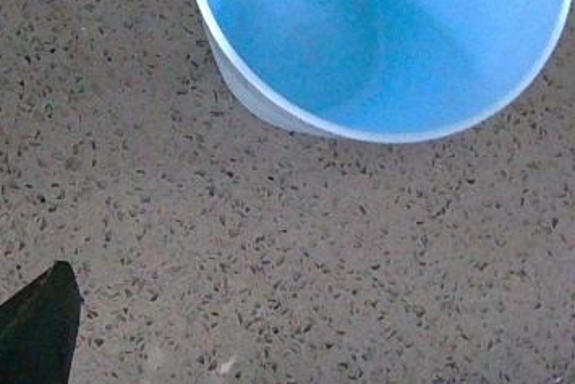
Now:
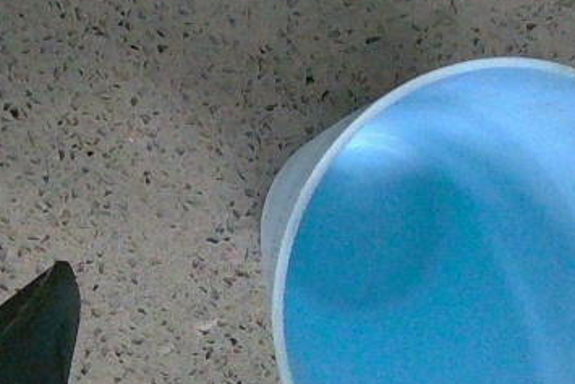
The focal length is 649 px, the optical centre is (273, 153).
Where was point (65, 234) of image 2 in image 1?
[53, 123]
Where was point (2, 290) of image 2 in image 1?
[14, 188]
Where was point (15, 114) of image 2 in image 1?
out of view
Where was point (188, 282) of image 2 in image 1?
[173, 134]
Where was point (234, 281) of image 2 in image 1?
[212, 121]
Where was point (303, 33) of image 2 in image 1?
out of view
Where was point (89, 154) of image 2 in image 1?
[52, 51]
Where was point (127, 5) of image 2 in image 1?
out of view
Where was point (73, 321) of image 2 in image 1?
on the gripper
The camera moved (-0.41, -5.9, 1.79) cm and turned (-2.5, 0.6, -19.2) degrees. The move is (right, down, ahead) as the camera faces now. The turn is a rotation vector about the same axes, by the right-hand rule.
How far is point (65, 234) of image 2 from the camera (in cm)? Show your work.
Same point in image 1: (53, 123)
Lens distortion: small
Without the rotation = (53, 123) rotated by (2.5, -0.6, 19.2) degrees = (71, 22)
Shift in y = 22 - 234 = -212 px
Pixels from centre = 22 - 153 = -131 px
Depth = (focal length × move down - pixels from centre × move ahead) / shift = (649 × (-5.9) - (-131) × 1.79) / (-212) = (-3829.1 - (-234.49)) / (-212) = -3594.61 / (-212) = 17.0 cm
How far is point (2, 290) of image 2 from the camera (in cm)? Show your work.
Same point in image 1: (14, 188)
Lens distortion: small
Without the rotation = (14, 188) rotated by (2.5, -0.6, 19.2) degrees = (13, 72)
Shift in y = 72 - 290 = -218 px
Pixels from centre = 72 - 153 = -81 px
Depth = (focal length × move down - pixels from centre × move ahead) / shift = (649 × (-5.9) - (-81) × 1.79) / (-218) = (-3829.1 - (-144.99)) / (-218) = -3684.11 / (-218) = 16.9 cm
